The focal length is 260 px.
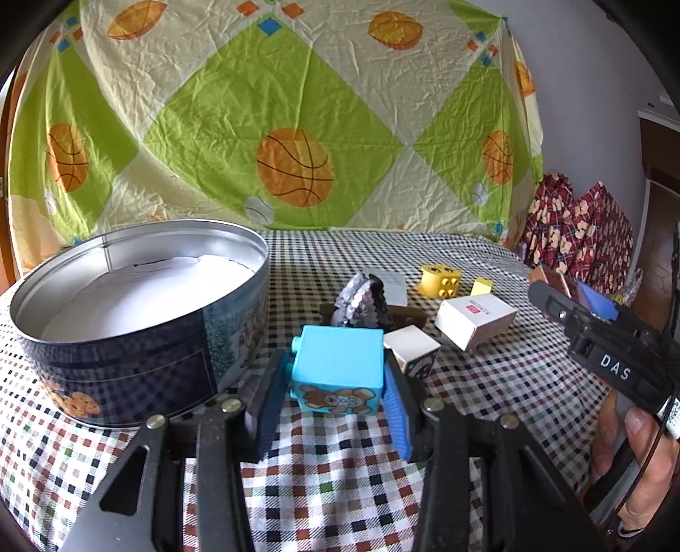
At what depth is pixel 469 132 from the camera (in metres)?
0.500

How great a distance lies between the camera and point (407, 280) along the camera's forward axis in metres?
0.360

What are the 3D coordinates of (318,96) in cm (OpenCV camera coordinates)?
(-2.7, -36.7, 39.1)

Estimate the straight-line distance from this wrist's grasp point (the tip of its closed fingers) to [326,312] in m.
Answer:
0.093

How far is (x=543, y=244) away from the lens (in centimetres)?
63.9

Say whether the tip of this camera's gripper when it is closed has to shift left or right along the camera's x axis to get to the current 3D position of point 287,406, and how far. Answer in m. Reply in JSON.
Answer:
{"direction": "left", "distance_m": 0.029}

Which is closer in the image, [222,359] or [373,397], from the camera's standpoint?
[373,397]

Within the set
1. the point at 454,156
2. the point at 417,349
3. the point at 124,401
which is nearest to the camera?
the point at 124,401

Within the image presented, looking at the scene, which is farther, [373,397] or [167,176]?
[167,176]

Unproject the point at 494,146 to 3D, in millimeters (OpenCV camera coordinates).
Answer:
(443, -395, 529)

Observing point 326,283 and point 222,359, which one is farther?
point 326,283

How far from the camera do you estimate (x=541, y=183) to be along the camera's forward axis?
2.067 ft

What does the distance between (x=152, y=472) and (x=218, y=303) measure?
0.331 feet

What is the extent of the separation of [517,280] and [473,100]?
1.531 ft

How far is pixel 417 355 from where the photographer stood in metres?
0.165

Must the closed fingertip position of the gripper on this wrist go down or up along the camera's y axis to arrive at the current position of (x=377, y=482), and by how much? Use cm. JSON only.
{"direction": "down", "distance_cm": 6.7}

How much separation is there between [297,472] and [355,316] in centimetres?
10.7

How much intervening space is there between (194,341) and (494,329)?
0.231 m

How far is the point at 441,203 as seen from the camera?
57.8cm

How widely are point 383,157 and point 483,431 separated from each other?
1.773 ft

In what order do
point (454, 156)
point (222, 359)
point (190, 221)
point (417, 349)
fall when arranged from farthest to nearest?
point (454, 156), point (190, 221), point (417, 349), point (222, 359)

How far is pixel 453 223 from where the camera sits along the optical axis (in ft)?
1.994

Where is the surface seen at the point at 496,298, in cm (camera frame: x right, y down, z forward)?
(16.2, 0.8, 22.1)

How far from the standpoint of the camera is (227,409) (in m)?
0.070

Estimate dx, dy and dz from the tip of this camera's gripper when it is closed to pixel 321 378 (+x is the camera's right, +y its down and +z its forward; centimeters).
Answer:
(-0.4, 0.1, -3.0)

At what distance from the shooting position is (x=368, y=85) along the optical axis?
0.401 m

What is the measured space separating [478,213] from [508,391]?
23.07 inches
